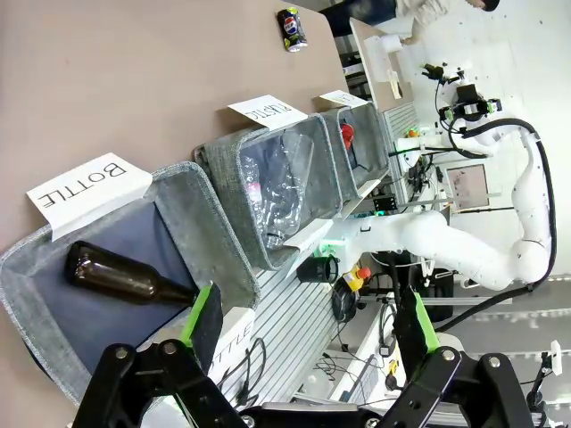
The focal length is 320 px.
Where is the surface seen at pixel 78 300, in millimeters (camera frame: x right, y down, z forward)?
(-267, 89, 336)

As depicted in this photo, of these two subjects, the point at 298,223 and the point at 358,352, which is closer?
the point at 298,223

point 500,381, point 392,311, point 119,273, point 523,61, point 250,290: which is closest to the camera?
point 500,381

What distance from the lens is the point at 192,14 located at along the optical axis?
1.705 feet

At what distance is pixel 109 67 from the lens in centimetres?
38.5

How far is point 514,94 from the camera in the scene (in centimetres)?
259.1

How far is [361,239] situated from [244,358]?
1.692ft

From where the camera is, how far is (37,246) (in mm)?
279

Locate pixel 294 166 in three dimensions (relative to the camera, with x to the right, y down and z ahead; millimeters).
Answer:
(7, -144, 719)

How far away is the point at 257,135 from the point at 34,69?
368 mm

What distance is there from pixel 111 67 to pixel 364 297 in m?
1.34

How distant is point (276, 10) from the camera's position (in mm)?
760

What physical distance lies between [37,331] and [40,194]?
0.15m

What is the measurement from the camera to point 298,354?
38.31 inches

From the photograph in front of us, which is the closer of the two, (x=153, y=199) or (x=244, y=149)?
(x=153, y=199)

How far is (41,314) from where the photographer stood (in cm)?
29.0

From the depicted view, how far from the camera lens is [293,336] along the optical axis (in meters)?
0.97

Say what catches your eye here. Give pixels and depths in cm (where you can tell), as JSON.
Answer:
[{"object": "black can", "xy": [292, 28], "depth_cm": 75.0}, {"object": "red can", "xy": [347, 135]}]
